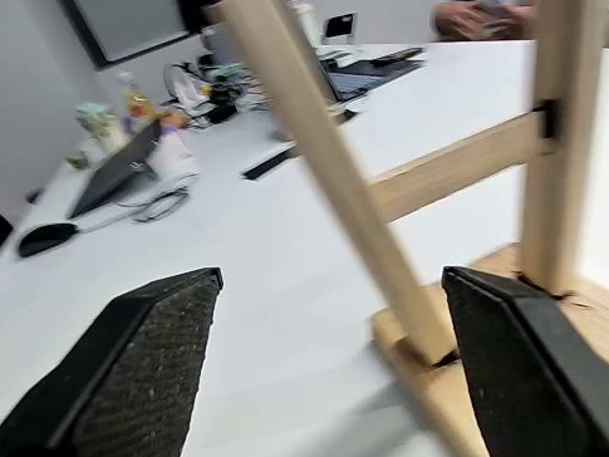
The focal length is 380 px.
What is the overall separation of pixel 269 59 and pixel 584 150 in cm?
16.6

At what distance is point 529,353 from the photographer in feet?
0.190

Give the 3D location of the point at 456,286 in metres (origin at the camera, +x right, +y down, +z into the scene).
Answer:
(0.036, 0.014, 0.089)

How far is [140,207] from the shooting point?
710 millimetres

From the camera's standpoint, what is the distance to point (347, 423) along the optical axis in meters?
0.243

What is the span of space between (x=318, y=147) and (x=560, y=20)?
0.398ft

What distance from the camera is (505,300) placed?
2.65 inches

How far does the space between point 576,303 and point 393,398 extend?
13.1 centimetres

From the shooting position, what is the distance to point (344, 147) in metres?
0.161

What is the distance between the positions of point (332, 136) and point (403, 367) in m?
0.162

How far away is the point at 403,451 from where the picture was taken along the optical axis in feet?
0.714

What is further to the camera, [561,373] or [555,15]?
[555,15]

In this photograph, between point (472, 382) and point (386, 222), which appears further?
point (386, 222)

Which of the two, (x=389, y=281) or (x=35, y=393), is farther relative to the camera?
(x=389, y=281)

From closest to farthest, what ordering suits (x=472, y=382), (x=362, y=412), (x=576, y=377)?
1. (x=576, y=377)
2. (x=472, y=382)
3. (x=362, y=412)

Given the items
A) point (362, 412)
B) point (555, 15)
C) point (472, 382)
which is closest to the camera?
point (472, 382)

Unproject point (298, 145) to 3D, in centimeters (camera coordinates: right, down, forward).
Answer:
(-0.2, -3.4, 16.0)

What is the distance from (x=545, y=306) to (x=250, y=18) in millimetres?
134

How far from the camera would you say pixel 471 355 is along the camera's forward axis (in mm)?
80

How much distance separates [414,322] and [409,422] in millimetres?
76

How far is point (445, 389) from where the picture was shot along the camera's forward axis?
0.214 m

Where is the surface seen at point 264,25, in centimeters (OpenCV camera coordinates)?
(-1.4, -7.3, 14.4)

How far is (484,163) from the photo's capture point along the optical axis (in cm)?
18.7
